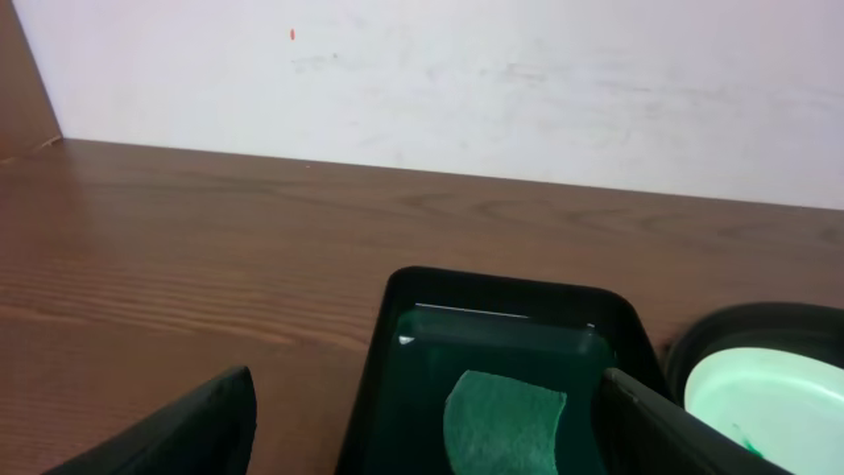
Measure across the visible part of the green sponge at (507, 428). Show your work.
Actual size ≈ 6.2 cm
Edge pixels: (443, 419), (554, 435)
Size in the image = √((554 − 443)² + (435 − 419)²) = 112 px
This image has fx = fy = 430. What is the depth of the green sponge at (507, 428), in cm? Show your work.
Distance from the camera = focal length × actual size ÷ size in the image = 430 × 6.2 ÷ 112 = 23.8 cm
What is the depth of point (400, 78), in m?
0.56
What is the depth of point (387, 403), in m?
0.28
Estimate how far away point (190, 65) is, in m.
0.57
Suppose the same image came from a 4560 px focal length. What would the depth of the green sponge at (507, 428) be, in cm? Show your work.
Distance from the camera = focal length × actual size ÷ size in the image = 4560 × 6.2 ÷ 112 = 252.4 cm
